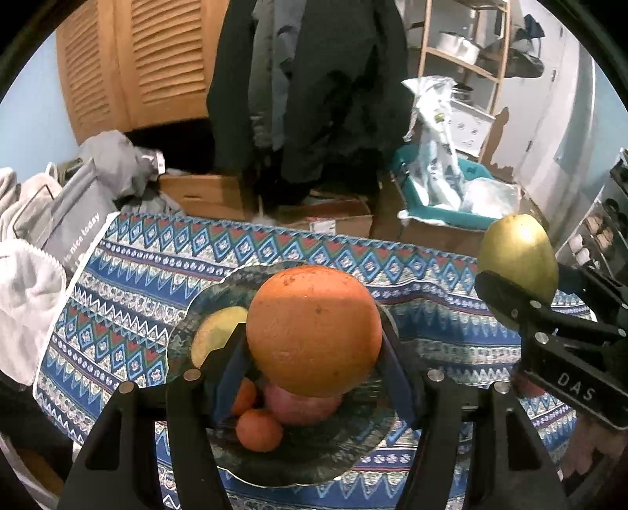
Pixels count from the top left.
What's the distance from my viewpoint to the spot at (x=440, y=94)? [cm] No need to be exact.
About 43 cm.
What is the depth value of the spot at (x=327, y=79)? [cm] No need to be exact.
About 35 cm.
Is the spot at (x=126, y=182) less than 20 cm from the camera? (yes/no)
No.
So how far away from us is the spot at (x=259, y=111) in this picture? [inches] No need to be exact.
About 17 in.
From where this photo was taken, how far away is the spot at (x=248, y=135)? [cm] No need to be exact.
About 49 cm.
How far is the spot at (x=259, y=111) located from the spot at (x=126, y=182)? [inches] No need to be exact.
About 17 in.
